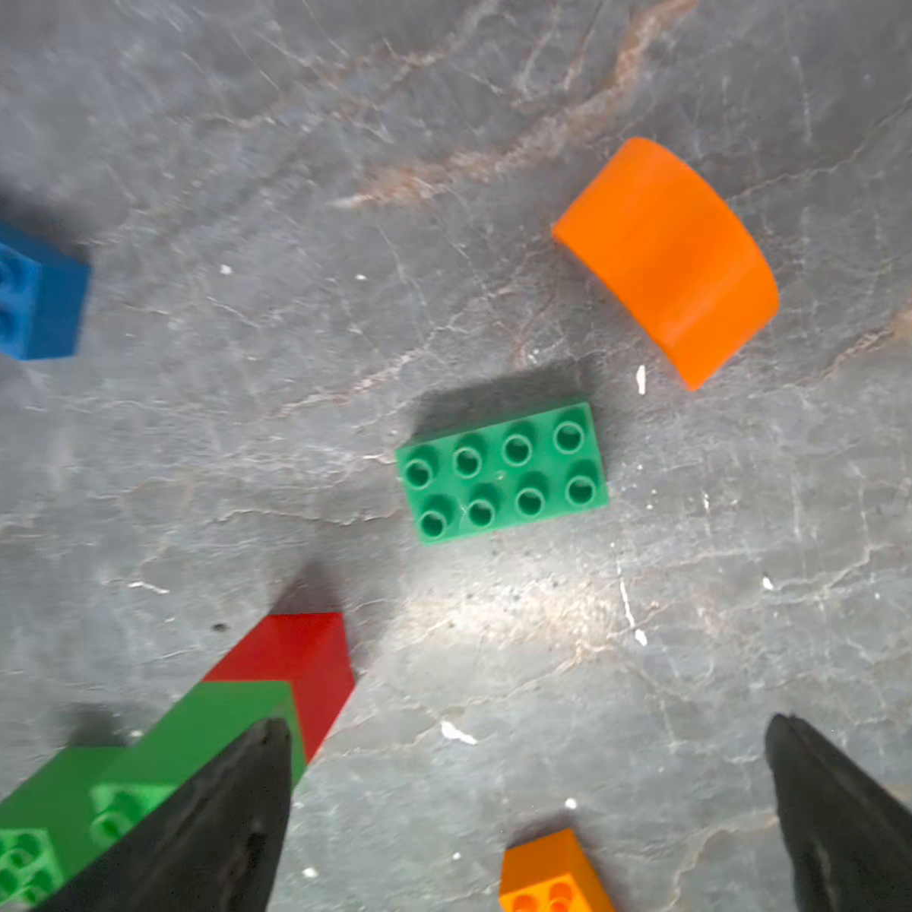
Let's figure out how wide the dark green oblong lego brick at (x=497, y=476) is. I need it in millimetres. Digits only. 32
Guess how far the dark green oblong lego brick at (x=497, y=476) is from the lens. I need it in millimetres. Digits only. 162
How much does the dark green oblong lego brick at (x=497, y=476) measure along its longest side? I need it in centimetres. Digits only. 6.4
